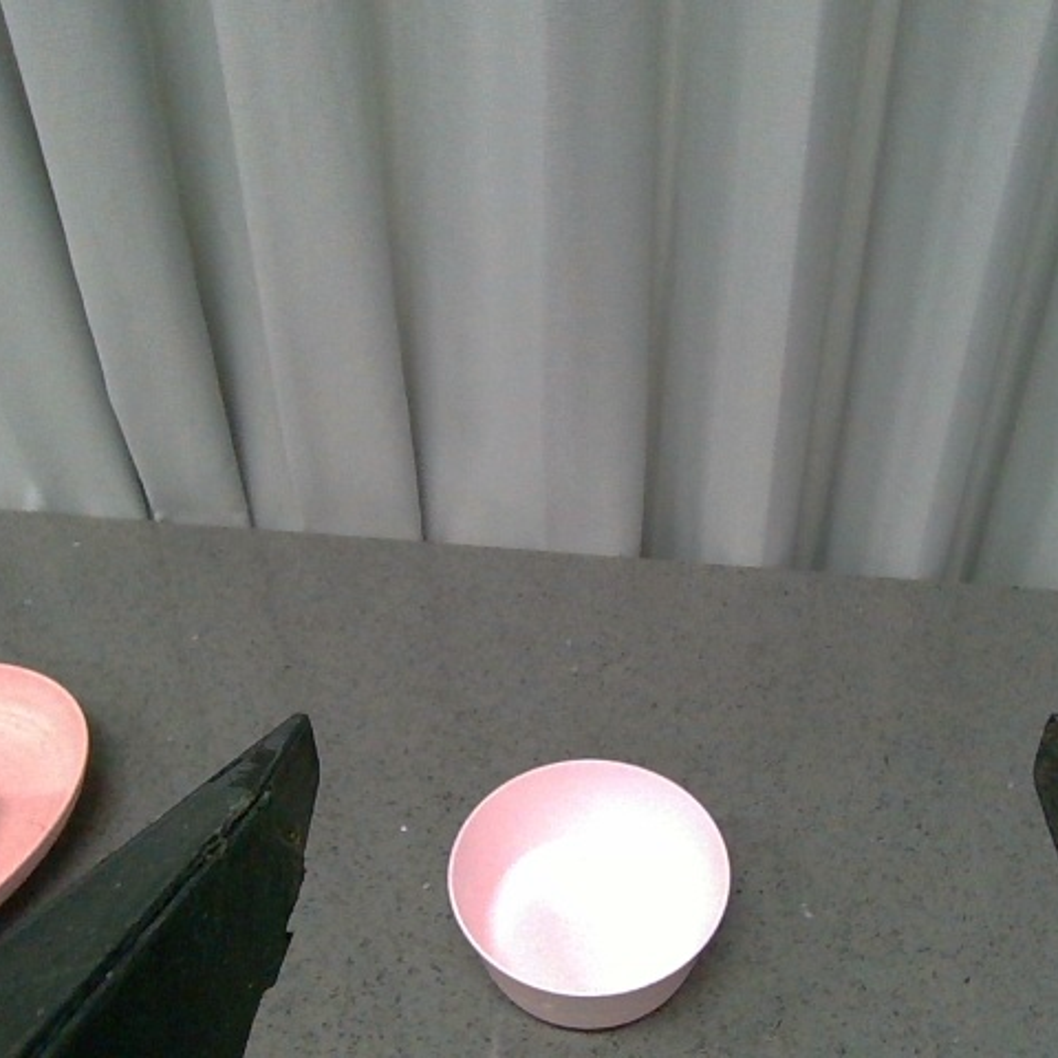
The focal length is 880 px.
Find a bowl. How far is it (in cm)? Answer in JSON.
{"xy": [587, 889], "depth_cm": 41.9}
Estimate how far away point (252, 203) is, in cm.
55.4
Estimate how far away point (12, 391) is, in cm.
65.5
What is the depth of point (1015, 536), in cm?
69.3
